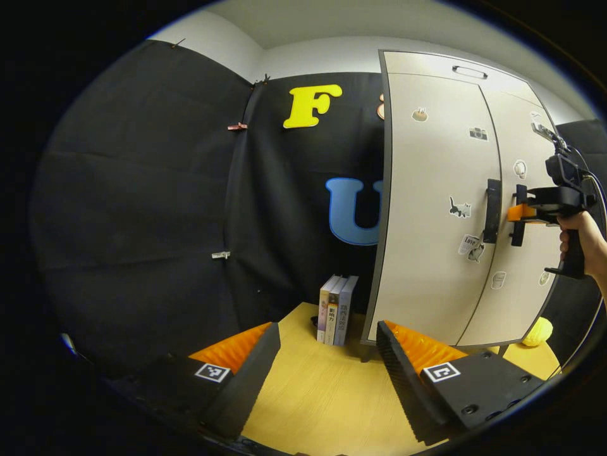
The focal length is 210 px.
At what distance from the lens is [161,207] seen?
1.974ft

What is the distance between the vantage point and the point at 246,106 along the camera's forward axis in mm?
877

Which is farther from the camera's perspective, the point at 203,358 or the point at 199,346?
the point at 199,346

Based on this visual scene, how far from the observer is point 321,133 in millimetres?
843

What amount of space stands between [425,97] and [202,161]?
0.823 metres

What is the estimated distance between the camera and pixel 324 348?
0.579 m

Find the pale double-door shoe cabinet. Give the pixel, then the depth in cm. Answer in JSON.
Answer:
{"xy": [430, 253], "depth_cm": 36.4}

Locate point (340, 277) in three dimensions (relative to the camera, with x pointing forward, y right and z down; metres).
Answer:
(0.706, 0.132, 0.203)

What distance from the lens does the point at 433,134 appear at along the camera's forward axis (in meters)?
0.329

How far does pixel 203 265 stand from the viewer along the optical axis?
0.790m

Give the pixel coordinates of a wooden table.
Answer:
[316,392]

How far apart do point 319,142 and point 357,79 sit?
48.0 cm

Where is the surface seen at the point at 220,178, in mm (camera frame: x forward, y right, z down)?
(838, -381, -249)

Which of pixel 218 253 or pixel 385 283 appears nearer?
pixel 385 283

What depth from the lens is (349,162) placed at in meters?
0.817

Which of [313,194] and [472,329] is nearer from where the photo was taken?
[472,329]

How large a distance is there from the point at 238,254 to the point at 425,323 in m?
0.849

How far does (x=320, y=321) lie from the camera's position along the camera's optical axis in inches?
23.69

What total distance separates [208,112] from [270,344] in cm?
97.1
